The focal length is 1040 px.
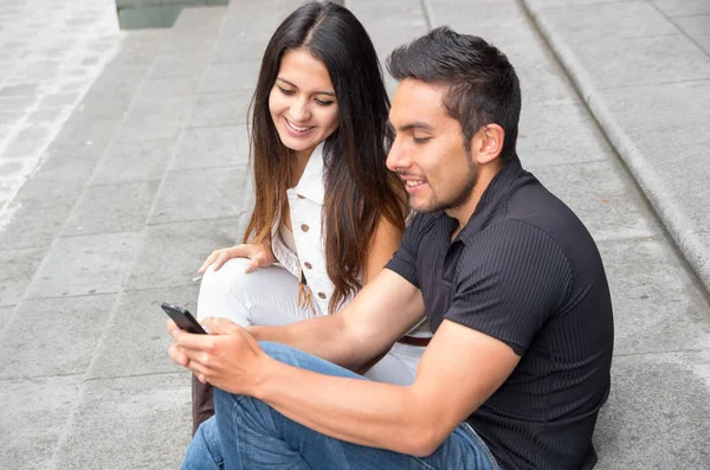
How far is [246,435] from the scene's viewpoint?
8.19ft

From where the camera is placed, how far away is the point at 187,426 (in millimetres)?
3816

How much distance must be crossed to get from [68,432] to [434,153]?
2.03 meters

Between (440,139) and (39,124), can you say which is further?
(39,124)

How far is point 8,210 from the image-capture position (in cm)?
636

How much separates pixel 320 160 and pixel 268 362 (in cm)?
112

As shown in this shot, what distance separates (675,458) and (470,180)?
1044 mm

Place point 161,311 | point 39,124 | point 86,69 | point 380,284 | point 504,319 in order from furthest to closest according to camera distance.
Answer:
point 86,69 > point 39,124 > point 161,311 > point 380,284 > point 504,319

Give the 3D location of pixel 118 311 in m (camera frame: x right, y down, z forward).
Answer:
(-1.08, 0.35, 4.75)

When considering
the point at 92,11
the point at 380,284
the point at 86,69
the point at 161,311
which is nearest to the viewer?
the point at 380,284

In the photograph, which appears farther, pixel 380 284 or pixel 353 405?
pixel 380 284

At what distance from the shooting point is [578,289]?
2350 millimetres

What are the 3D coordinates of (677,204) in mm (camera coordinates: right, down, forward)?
(1356, -129, 4387)

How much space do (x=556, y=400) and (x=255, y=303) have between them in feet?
4.12

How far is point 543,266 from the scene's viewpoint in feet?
7.48

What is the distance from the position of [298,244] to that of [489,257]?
124 centimetres

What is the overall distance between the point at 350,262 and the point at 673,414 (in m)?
1.09

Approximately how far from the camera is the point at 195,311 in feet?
15.3

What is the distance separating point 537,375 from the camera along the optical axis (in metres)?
2.44

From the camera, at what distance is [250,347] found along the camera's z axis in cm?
247

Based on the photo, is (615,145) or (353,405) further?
(615,145)

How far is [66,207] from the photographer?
6.25 m

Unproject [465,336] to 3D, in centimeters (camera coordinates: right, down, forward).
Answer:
(24, 22, 227)
